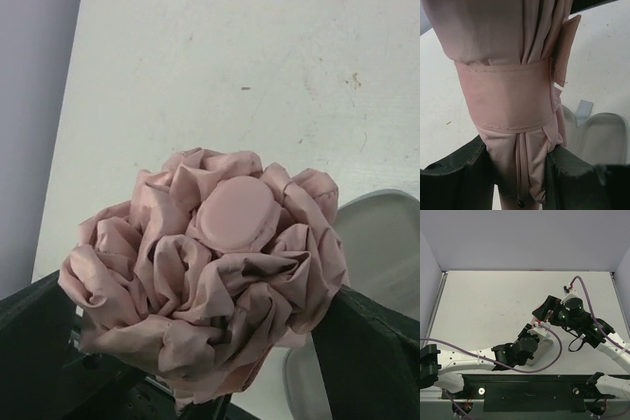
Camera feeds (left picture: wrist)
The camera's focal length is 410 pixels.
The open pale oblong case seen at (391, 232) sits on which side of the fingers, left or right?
I'd say right.
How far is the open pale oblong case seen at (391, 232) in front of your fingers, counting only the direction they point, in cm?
That'd be 14.2 centimetres.
